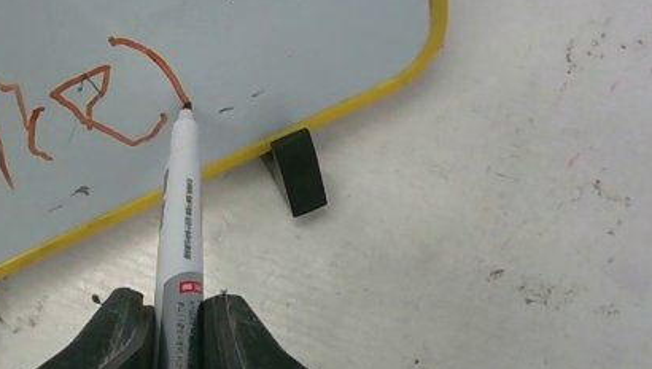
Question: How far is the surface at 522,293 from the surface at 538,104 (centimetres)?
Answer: 7.0 centimetres

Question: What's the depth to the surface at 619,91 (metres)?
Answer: 0.274 metres

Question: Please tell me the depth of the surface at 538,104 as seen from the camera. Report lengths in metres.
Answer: 0.271 metres

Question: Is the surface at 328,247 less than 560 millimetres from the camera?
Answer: Yes

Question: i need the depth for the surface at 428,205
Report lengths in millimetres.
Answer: 258 millimetres

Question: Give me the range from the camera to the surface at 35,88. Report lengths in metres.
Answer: 0.181 metres

